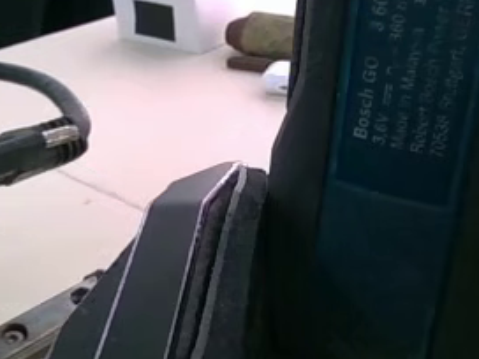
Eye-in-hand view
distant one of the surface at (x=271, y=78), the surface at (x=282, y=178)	the surface at (x=271, y=78)
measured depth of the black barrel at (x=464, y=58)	6.3 cm
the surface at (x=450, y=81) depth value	6.4 cm
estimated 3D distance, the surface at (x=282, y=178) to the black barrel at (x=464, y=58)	2.5 cm
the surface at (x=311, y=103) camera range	7.2 cm
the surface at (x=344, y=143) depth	7.1 cm
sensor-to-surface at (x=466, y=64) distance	6.3 cm
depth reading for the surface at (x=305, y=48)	7.1 cm
